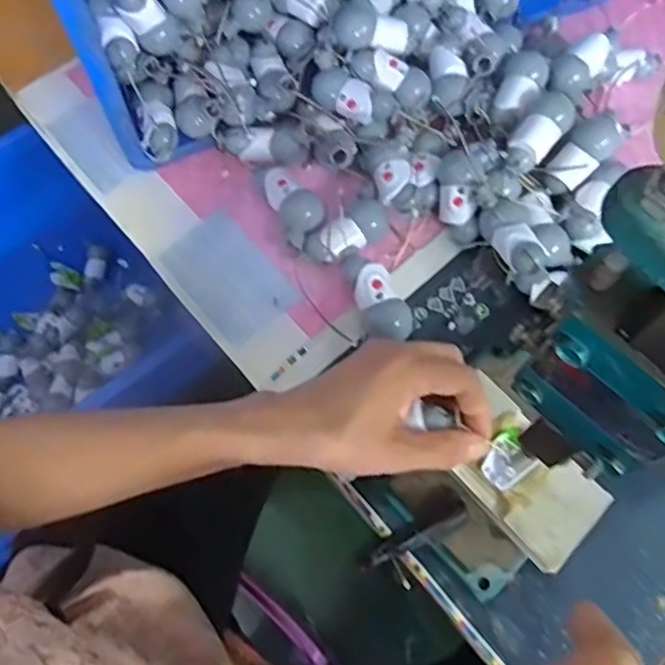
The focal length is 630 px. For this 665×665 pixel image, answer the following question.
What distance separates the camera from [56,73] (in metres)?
0.59

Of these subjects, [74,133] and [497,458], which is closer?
[497,458]

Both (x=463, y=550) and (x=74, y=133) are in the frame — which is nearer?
(x=463, y=550)

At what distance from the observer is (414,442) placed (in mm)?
376

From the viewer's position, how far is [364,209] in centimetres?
50.5

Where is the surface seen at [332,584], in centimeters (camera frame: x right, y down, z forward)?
(-0.4, 40.1, 110.6)

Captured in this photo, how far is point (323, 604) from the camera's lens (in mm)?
1100

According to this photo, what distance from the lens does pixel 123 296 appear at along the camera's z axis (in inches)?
38.19

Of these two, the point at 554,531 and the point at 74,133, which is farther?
the point at 74,133

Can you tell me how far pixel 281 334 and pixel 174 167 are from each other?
0.610ft

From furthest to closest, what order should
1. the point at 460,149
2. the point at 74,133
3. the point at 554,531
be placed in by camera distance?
the point at 74,133
the point at 460,149
the point at 554,531

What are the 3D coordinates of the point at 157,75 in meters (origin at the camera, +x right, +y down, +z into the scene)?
(-0.154, -0.227, 0.521)

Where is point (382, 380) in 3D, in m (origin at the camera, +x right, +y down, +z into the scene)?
(0.028, 0.024, 0.367)

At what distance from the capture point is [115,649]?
471 mm

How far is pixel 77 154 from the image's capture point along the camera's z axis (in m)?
0.57

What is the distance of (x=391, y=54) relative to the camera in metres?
0.51

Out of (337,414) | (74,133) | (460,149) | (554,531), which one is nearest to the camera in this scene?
(337,414)

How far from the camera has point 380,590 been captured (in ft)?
3.51

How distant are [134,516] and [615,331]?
0.57 meters

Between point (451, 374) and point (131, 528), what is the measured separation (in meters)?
0.42

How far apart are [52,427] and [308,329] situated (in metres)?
0.20

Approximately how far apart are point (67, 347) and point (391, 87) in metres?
0.63

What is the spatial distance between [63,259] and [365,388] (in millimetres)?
794
